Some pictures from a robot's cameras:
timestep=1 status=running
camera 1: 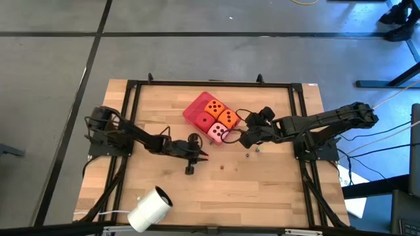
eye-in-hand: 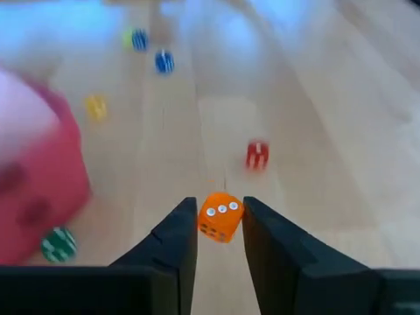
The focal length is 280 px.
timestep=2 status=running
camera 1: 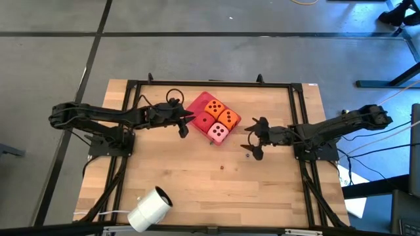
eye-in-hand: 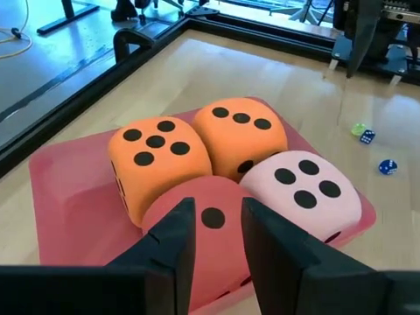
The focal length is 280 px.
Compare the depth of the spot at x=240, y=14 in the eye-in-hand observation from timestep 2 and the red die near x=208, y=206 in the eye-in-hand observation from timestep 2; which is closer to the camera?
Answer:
the red die near x=208, y=206 in the eye-in-hand observation from timestep 2
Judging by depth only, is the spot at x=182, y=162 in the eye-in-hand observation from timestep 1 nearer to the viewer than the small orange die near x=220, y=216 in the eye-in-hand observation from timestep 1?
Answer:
no
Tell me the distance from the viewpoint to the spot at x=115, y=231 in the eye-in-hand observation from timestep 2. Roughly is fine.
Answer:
approx. 11 inches
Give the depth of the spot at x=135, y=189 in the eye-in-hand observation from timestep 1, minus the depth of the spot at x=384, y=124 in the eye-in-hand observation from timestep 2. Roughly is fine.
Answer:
-10 inches
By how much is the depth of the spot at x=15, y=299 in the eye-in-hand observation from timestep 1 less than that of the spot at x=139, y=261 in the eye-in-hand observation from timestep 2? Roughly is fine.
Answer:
1 inch
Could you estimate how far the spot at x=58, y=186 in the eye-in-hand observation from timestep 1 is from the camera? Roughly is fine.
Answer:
approx. 6 inches
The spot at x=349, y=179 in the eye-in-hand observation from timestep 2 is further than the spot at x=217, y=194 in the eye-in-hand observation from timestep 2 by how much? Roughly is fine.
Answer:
approx. 6 inches
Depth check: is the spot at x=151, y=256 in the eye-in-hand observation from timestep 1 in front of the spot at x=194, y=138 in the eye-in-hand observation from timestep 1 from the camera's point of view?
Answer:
yes
